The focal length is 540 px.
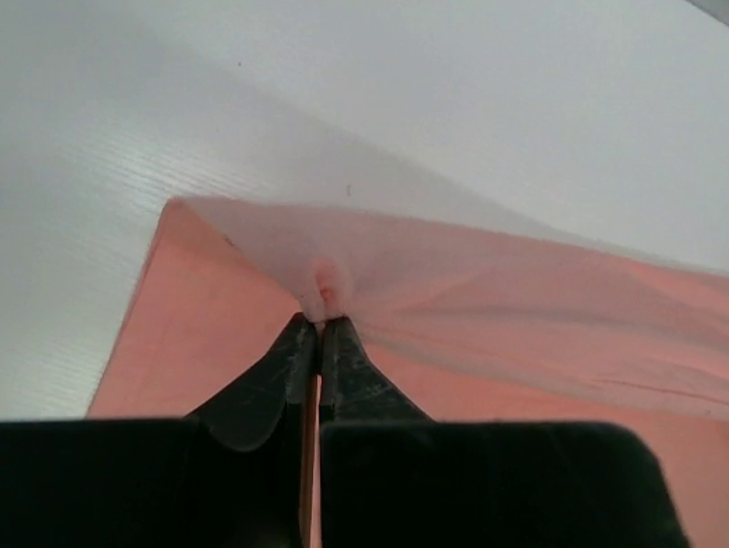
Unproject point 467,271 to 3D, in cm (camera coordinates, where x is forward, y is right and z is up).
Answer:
(37.7, 7.1, 0.2)

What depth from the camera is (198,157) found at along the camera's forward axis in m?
0.33

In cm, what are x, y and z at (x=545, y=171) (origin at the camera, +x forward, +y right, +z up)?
(38.8, 12.8, 7.3)

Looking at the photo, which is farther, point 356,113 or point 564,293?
point 564,293

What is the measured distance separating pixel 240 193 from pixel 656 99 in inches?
12.31

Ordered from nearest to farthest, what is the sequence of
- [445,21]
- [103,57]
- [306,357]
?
[306,357], [103,57], [445,21]

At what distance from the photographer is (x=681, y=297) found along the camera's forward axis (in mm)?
421

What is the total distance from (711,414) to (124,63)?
496 mm

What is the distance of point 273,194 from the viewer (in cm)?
34.5

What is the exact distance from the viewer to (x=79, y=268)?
0.32m

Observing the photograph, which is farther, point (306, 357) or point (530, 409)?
point (530, 409)

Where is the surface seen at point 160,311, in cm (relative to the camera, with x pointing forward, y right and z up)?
(33.5, -12.8, -2.3)

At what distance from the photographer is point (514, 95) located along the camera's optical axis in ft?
1.24

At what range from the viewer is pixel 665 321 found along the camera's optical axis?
1.369 feet

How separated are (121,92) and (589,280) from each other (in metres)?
0.34

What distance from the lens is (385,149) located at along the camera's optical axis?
36.0 centimetres

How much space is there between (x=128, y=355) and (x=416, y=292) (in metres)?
0.19

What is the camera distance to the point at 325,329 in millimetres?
130

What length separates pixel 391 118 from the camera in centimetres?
35.9

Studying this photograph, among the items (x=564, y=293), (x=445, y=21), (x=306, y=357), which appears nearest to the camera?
(x=306, y=357)

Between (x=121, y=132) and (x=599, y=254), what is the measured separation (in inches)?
13.33

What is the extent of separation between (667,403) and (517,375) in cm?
12.9

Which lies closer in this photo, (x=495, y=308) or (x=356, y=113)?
(x=356, y=113)
